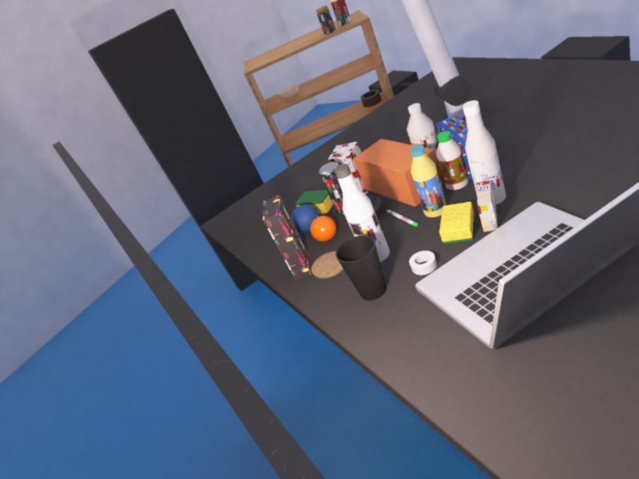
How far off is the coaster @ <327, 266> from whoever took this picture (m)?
Close to 1.162 m.
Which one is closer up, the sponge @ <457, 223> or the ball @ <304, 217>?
Closer: the sponge
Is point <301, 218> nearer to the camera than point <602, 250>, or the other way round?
Pretty sure it's point <602, 250>.
